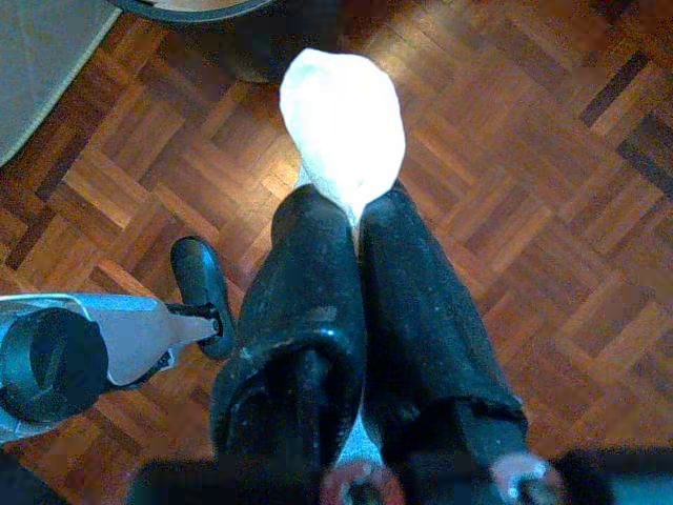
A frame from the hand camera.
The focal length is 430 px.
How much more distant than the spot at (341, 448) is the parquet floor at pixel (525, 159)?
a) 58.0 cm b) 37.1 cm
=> a)
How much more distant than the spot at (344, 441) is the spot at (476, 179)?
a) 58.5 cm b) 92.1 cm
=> a)
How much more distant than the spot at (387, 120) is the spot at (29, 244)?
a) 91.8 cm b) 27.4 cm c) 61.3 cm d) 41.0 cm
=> c)
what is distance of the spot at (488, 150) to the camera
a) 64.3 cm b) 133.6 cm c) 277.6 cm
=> a)
